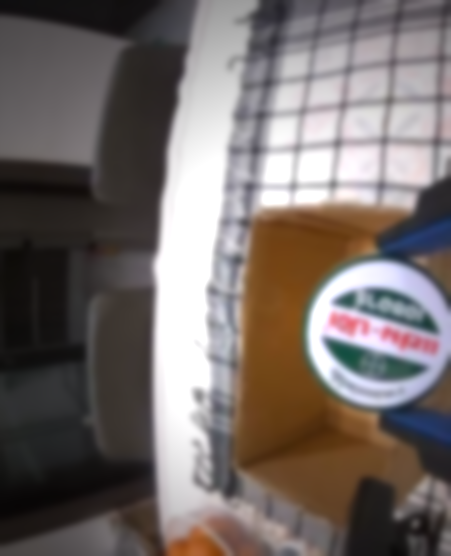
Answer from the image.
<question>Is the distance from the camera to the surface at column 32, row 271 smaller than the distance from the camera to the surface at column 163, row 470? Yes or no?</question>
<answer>No</answer>
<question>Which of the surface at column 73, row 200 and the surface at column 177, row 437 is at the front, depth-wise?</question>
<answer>The surface at column 177, row 437</answer>
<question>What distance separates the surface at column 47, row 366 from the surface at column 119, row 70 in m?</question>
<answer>1.21 m</answer>
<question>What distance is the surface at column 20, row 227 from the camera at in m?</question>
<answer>1.44 m</answer>
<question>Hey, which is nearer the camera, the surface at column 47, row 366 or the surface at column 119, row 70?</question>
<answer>The surface at column 119, row 70</answer>
